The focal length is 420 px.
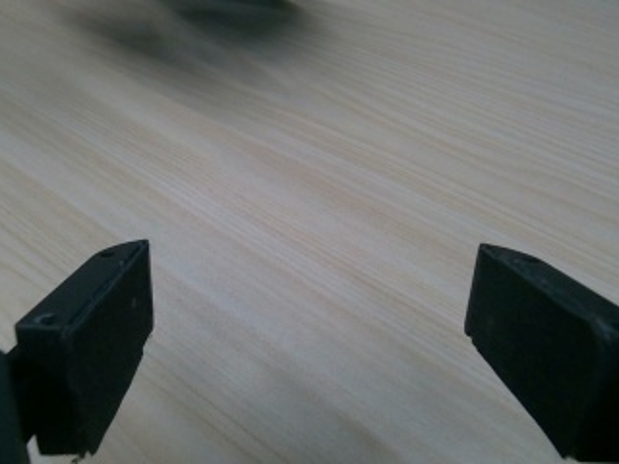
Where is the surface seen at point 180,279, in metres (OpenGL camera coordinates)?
(-0.047, -0.017, -0.151)

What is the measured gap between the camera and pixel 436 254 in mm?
180

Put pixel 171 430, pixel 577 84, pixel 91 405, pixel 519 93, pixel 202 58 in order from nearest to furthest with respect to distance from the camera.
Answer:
pixel 91 405
pixel 171 430
pixel 202 58
pixel 519 93
pixel 577 84

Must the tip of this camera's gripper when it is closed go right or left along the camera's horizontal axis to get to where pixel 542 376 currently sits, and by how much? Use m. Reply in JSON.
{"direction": "right", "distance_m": 0.043}

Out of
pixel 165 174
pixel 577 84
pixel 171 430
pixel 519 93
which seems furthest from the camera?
pixel 577 84

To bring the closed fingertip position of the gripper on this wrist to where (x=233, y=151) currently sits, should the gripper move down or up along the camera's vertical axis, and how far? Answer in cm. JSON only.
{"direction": "up", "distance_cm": 4.5}

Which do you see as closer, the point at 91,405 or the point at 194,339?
the point at 91,405

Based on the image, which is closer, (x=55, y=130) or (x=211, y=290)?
(x=211, y=290)

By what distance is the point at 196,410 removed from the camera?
0.405 feet

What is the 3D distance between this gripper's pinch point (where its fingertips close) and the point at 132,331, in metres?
0.047

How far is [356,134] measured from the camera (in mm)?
226

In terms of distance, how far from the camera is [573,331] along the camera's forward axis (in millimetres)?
72

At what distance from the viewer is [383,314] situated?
15.6 centimetres

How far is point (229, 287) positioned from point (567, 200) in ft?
0.563

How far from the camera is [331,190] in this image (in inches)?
7.64

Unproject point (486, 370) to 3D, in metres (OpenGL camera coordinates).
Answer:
(0.060, -0.047, -0.149)

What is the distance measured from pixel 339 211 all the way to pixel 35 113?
158 millimetres

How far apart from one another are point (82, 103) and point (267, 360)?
0.165 metres

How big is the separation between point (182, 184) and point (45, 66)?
124 mm

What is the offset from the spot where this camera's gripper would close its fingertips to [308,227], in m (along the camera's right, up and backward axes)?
(0.002, 0.008, -0.065)

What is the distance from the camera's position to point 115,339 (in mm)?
75

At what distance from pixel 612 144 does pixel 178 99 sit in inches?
9.72

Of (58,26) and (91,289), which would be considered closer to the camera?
(91,289)

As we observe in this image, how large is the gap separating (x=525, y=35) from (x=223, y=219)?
0.996 ft

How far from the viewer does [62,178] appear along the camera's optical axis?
0.172 meters

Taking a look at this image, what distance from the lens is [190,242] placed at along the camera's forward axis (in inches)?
6.39

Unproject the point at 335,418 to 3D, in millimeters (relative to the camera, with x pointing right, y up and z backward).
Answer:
(8, -57, -130)
